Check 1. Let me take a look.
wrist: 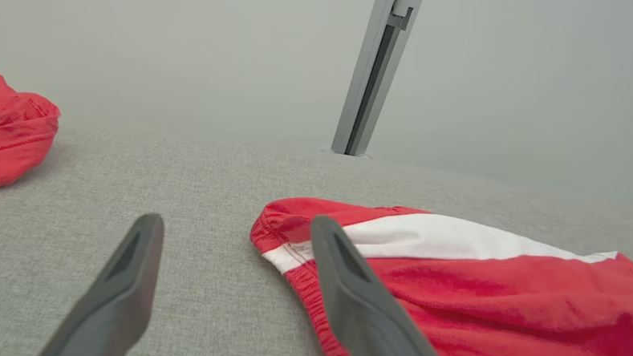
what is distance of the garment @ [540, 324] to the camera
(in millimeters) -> Roughly 219 millimetres.
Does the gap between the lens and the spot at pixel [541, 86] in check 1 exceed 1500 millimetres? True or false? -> False
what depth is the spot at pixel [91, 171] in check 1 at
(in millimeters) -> About 294 millimetres.
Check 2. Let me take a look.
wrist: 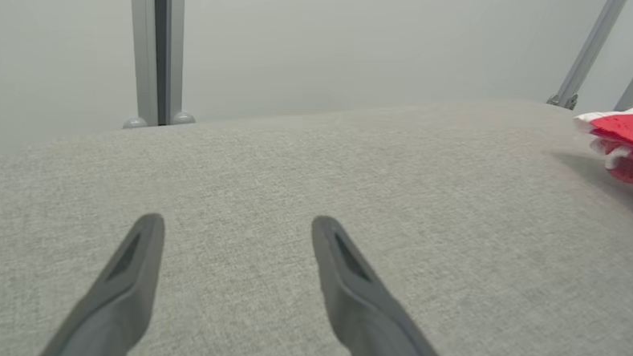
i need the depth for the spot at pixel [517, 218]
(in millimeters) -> Close to 255 millimetres.
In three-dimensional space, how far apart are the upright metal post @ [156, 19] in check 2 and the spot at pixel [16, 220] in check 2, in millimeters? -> roughly 442 millimetres
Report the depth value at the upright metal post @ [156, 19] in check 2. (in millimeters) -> It's 528 millimetres away.
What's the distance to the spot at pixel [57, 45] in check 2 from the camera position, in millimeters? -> Depth: 453 millimetres.
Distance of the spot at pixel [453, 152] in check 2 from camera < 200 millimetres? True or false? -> False
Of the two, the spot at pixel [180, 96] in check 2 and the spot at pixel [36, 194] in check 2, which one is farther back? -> The spot at pixel [180, 96] in check 2 is further away.
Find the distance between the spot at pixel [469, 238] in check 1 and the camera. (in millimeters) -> Roughly 249 millimetres from the viewpoint.
